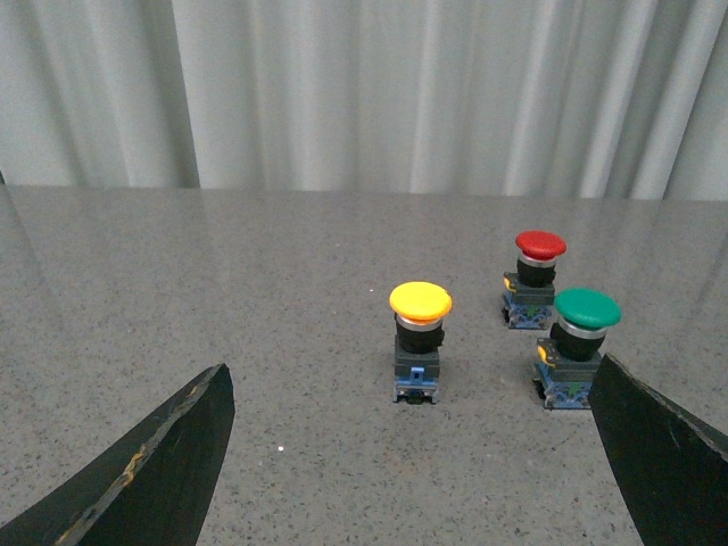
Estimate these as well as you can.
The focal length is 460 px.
The forward distance from the fingertips along the tool axis to the green button at (587, 307) is 15.0 centimetres.
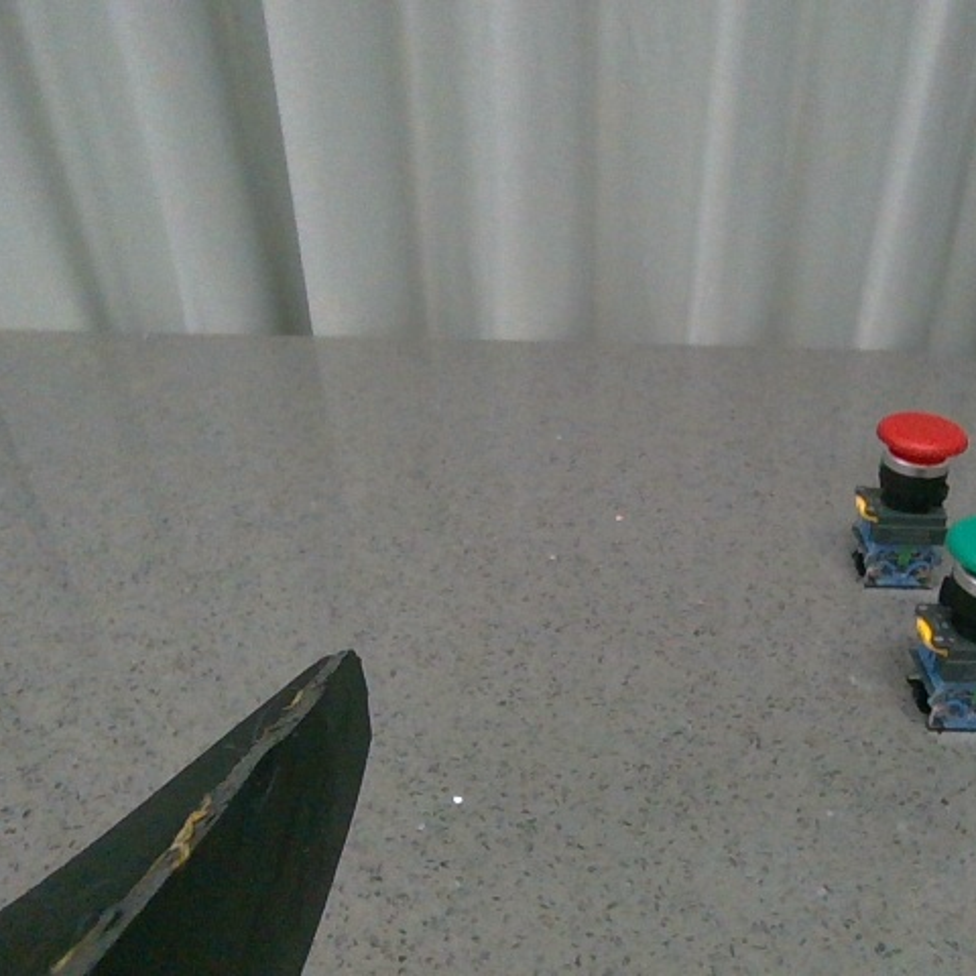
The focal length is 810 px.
The forward distance from the fingertips along the tool axis to the red button at (920, 438) is 23.4 centimetres.
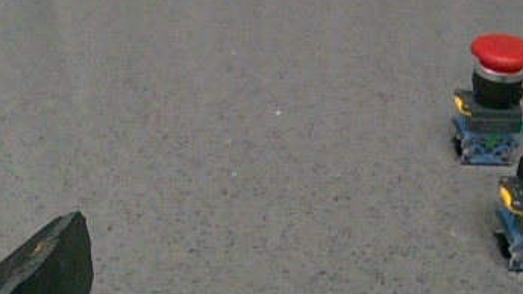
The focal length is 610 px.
The forward distance from the fingertips along the tool axis to the red button at (502, 53) is 23.5 centimetres.
